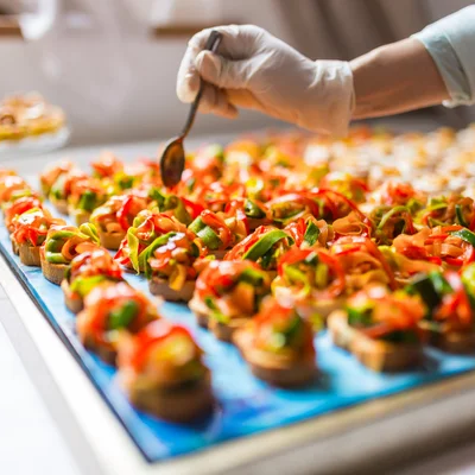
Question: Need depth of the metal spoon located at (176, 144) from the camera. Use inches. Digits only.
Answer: 42.5

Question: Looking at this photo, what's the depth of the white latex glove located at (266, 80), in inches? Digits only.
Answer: 41.9

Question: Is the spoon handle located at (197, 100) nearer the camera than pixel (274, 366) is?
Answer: No.

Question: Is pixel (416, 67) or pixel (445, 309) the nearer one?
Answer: pixel (445, 309)

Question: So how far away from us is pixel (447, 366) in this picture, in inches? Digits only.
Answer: 29.8

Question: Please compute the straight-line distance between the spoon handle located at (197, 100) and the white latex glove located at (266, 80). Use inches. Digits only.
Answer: 2.8

